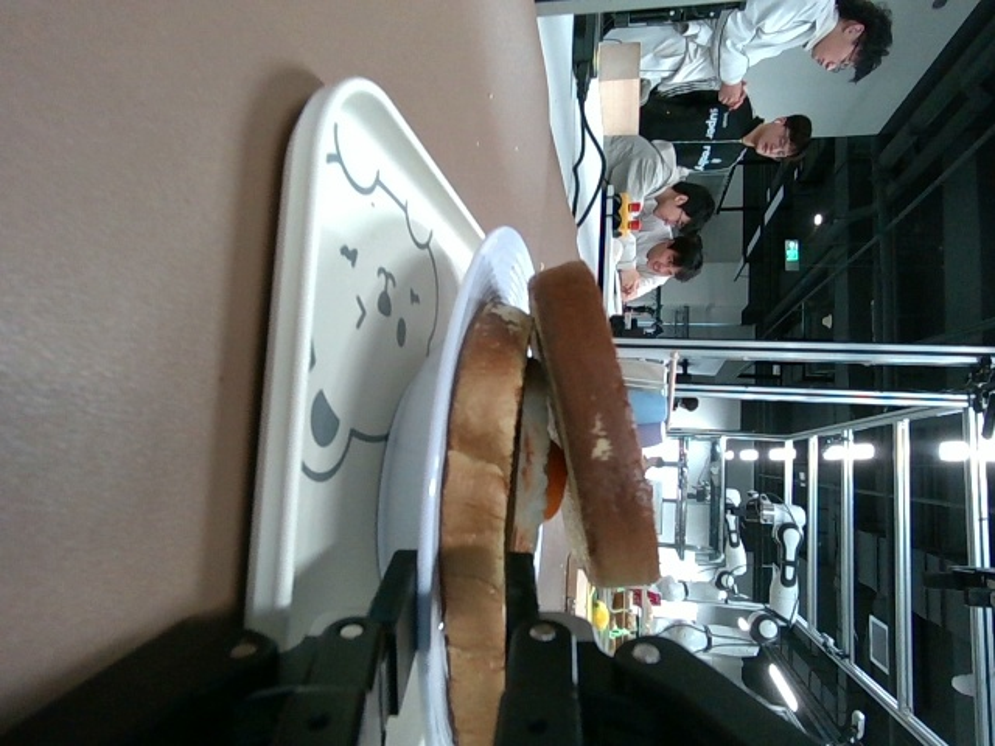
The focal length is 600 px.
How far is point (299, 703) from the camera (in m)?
0.090
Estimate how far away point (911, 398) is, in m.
1.902
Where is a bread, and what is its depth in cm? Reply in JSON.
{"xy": [610, 493], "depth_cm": 17.4}
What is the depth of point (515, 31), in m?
0.423
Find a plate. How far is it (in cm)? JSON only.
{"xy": [499, 272], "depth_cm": 22.4}
